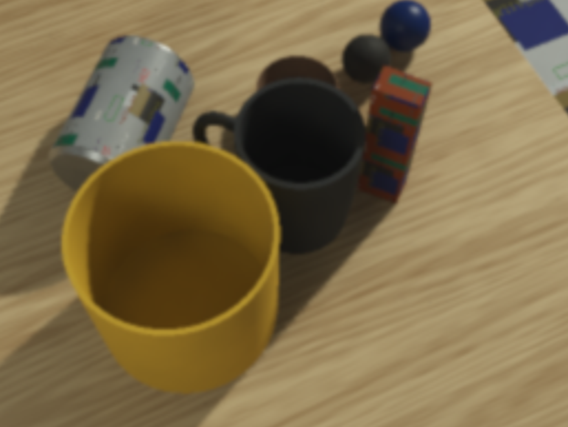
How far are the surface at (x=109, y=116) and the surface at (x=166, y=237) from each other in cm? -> 9.9 centimetres
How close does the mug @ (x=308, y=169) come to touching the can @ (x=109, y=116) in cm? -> 2.4 centimetres
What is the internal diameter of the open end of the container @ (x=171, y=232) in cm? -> 12.2 centimetres
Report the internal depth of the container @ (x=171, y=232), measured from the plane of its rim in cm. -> 11.3 centimetres
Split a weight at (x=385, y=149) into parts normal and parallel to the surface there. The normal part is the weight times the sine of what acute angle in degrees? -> 0 degrees
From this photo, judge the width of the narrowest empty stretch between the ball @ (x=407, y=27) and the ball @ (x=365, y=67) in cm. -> 0.6 centimetres
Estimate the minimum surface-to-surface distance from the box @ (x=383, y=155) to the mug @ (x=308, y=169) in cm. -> 0.6 centimetres
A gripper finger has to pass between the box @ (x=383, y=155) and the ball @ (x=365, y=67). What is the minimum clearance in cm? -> 7.1 centimetres
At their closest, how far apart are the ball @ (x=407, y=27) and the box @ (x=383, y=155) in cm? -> 10.8 centimetres
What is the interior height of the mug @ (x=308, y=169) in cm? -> 10.1 centimetres
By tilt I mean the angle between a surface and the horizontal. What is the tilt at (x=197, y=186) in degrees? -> 89 degrees
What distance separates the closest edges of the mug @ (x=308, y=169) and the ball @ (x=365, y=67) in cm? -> 7.9 centimetres
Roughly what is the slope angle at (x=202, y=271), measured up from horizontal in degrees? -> 0 degrees
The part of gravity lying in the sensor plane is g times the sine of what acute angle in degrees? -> 28 degrees
